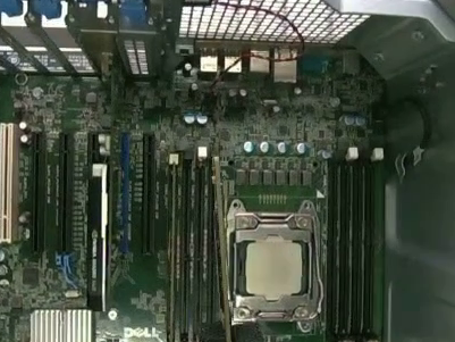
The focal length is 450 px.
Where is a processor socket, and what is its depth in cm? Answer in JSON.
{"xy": [276, 282], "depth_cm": 34.2}
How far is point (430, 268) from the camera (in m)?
0.30
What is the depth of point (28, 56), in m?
0.29
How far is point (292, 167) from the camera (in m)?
0.35
